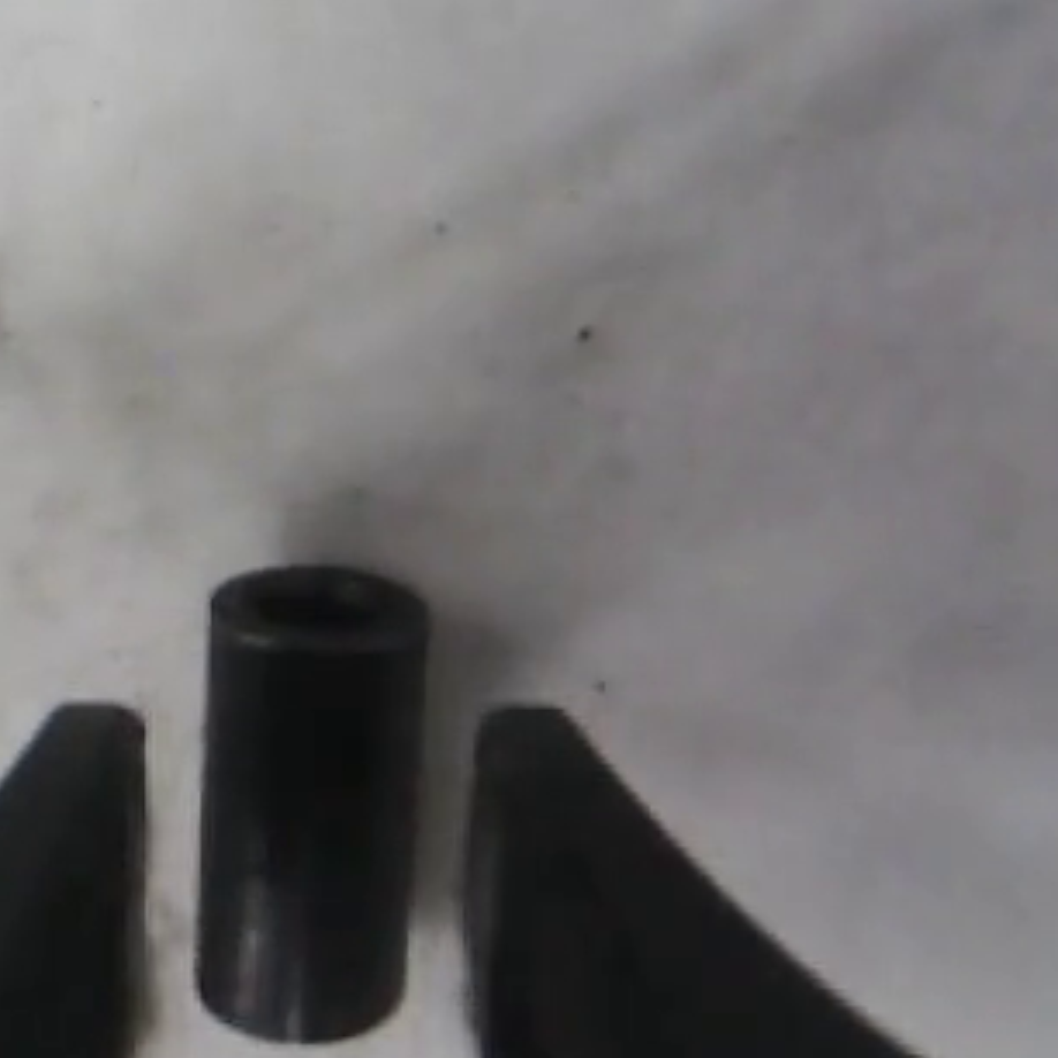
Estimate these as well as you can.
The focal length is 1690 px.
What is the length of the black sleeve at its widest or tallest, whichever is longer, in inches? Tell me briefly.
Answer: Around 1.5 inches long.
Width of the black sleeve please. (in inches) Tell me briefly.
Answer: Close to 0.7 inches.
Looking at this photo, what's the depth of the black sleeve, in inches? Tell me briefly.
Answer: Somewhere near 5.3 inches.
